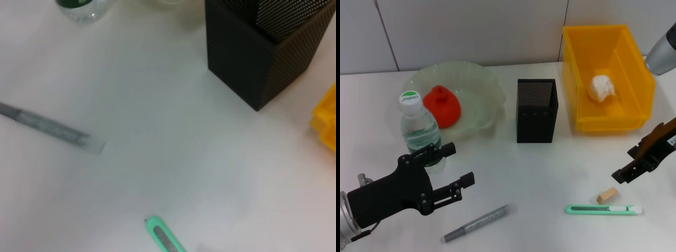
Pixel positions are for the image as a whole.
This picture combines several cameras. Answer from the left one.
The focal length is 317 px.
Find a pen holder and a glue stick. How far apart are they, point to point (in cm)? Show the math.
Pen holder: at (262, 52), depth ≈ 22.7 cm
Glue stick: at (53, 128), depth ≈ 32.6 cm
Gap across the image ≈ 19.3 cm
Depth gap = 32.6 - 22.7 = 9.9 cm
Total distance = √(gap across the image² + depth gap²) = √(19.3² + 9.9²) = 21.7 cm
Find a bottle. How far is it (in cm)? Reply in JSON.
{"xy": [81, 8], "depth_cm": 35.3}
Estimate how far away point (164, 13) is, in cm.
37.1
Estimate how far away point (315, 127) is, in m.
0.263
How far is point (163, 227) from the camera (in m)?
0.282
